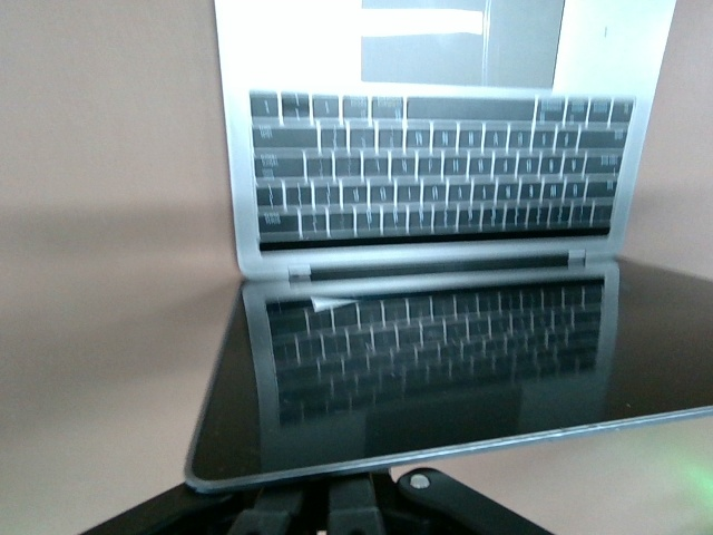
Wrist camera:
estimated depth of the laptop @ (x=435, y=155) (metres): 0.30
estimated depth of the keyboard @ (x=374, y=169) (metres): 0.29
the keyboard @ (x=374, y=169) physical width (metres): 0.10
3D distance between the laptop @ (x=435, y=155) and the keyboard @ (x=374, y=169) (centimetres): 4
